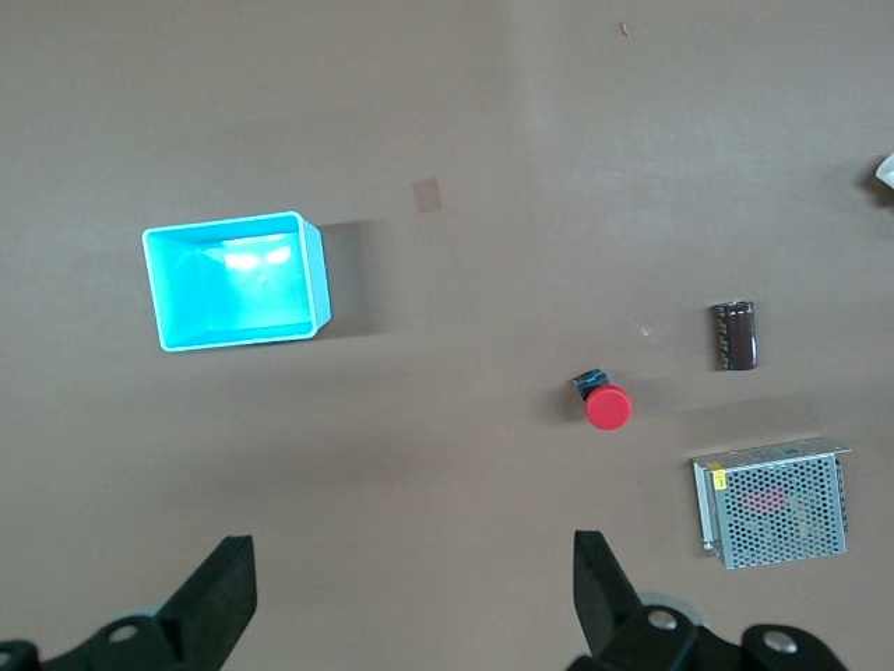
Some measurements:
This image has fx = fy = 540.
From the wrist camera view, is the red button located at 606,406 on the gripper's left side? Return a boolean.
False

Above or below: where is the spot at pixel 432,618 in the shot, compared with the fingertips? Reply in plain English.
The spot at pixel 432,618 appears below the fingertips in the shot.

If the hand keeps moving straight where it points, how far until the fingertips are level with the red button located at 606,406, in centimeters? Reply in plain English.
The approach-axis offset between the TCP and the red button located at 606,406 is 29.2cm.

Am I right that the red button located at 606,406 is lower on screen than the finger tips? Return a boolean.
False.

